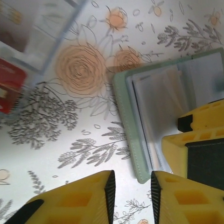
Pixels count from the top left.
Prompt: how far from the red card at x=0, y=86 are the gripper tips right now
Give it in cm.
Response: 8.1 cm

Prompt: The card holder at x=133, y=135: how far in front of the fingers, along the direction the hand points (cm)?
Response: 6.5 cm

